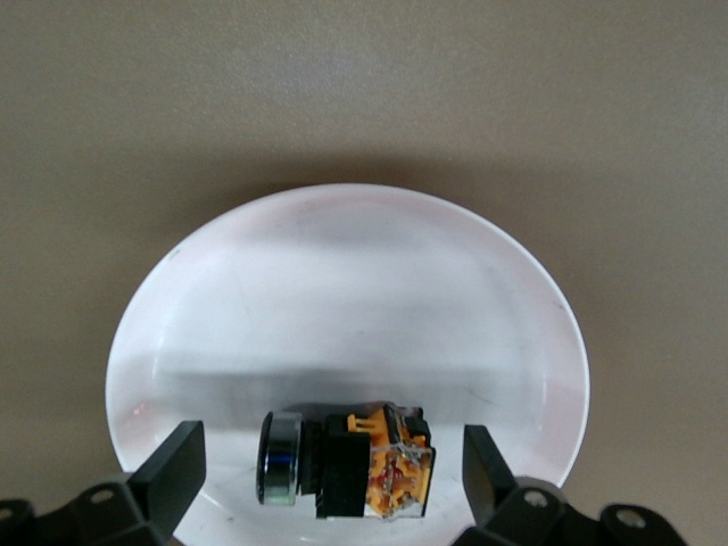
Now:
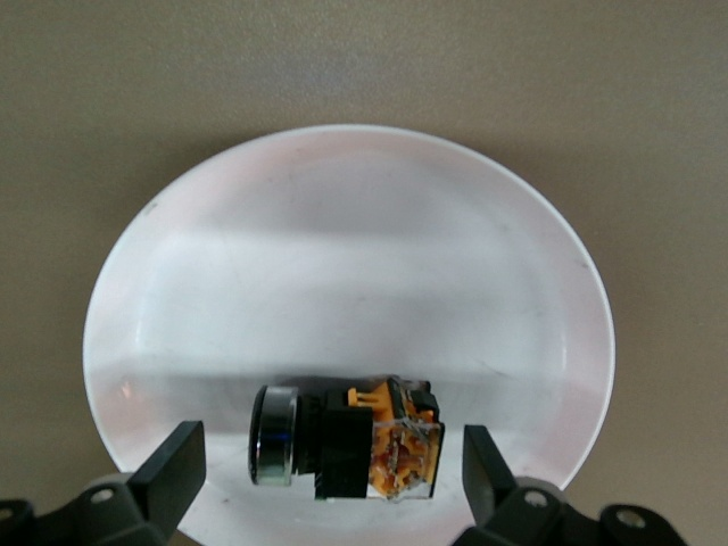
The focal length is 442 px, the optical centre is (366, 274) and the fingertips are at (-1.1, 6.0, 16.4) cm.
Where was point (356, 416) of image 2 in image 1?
[355, 441]
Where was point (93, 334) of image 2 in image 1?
[117, 360]
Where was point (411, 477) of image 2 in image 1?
[404, 497]
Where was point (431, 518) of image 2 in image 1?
[423, 535]
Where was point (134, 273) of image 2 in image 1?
[156, 308]
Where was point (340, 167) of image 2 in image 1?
[343, 216]
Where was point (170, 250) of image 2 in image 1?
[187, 287]
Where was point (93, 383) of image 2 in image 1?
[113, 400]
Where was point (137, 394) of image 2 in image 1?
[151, 412]
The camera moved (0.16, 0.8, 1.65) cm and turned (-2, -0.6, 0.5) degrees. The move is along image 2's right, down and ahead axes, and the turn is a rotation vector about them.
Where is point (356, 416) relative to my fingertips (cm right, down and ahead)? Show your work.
In image 1: (355, 441)
Lens distortion: small
Without the rotation = (355, 441) rotated by (2, 0.6, -0.5) degrees = (361, 424)
Disparity in y = 424 - 416 = 8 px, too small to triangulate
Estimated depth ≈ 15.2 cm
Right of the camera = (x - centre x) × depth / focal length = (356 - 366) × 15.2 / 442 = -0.3 cm
Down from the camera = (y - centre y) × depth / focal length = (416 - 274) × 15.2 / 442 = 4.9 cm
From the fingertips = (right, down, depth) - fingertips = (-0.3, 4.9, 15.2) - (-1.1, 6.0, 16.4) = (0.8, -1.1, -1.2) cm
Would closing now pinch that exact spot? maybe
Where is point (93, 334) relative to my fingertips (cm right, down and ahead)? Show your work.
In image 1: (117, 360)
Lens distortion: small
Without the rotation = (117, 360) rotated by (2, 0.6, -0.5) degrees = (125, 346)
Disparity in x = 125 - 93 = 32 px
Pixels from centre = 125 - 366 = -241 px
Depth = (focal length × move right - pixels from centre × move ahead) / disparity = (442 × 0.16 - (-241) × 1.65) / 32 = (70.72 - (-397.65)) / 32 = 468.37 / 32 = 14.6 cm
Right of the camera = (x - centre x) × depth / focal length = (93 - 366) × 14.6 / 442 = -9.0 cm
Down from the camera = (y - centre y) × depth / focal length = (334 - 274) × 14.6 / 442 = 2.0 cm
From the fingertips = (right, down, depth) - fingertips = (-9.0, 2.0, 14.6) - (-1.1, 6.0, 16.4) = (-7.9, -4.0, -1.8) cm
Would closing now pinch that exact spot? no
